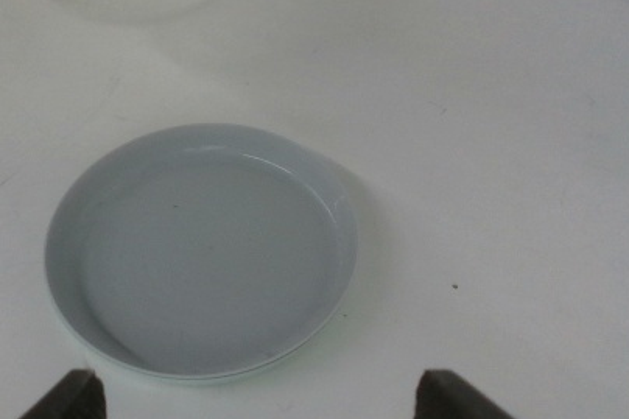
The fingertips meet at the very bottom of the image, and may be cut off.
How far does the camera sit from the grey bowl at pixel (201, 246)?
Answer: Looks like 42.8 centimetres.
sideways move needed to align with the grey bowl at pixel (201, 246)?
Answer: 2.2 centimetres to the left, approximately.
